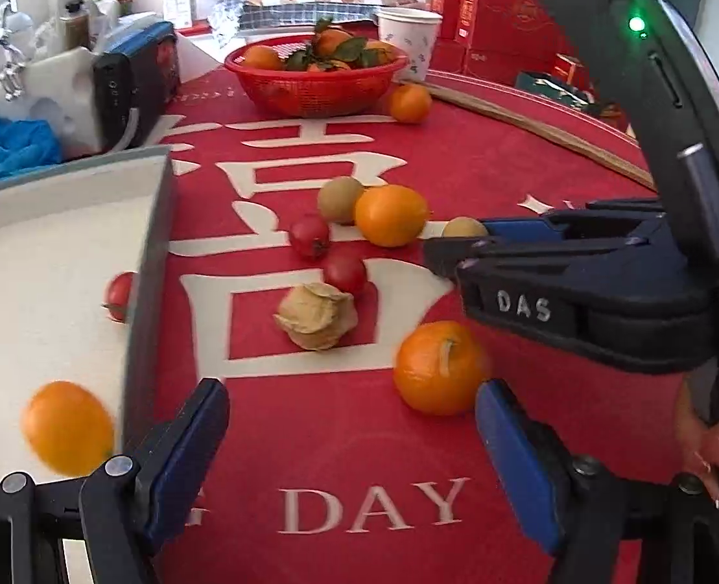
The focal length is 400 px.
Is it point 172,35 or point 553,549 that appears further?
point 172,35

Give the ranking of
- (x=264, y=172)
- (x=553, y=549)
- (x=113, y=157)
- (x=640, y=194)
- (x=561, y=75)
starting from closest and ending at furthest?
(x=553, y=549), (x=113, y=157), (x=264, y=172), (x=640, y=194), (x=561, y=75)

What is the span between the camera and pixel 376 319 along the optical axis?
0.593 feet

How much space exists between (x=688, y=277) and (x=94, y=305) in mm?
234

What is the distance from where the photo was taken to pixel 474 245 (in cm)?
15.5

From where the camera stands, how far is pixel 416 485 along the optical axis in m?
0.13

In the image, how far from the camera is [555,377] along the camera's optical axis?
0.16 meters

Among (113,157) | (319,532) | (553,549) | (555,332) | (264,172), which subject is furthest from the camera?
(264,172)

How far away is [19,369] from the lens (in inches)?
5.44

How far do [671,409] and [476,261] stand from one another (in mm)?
139

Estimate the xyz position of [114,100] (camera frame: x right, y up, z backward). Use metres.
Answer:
(-0.194, 0.151, -0.245)

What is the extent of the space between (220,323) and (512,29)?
1.53 metres

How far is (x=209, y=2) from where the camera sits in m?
1.34

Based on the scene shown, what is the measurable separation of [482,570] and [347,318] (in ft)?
0.36

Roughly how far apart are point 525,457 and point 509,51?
5.150ft

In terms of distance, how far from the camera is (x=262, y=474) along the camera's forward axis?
0.424 feet

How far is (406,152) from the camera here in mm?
291

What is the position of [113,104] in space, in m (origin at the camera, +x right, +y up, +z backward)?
(-0.197, 0.149, -0.248)

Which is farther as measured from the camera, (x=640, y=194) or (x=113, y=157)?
(x=640, y=194)

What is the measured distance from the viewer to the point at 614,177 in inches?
12.07

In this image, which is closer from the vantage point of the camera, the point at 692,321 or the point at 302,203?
the point at 692,321

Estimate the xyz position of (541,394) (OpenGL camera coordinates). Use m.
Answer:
(0.079, -0.045, -0.157)
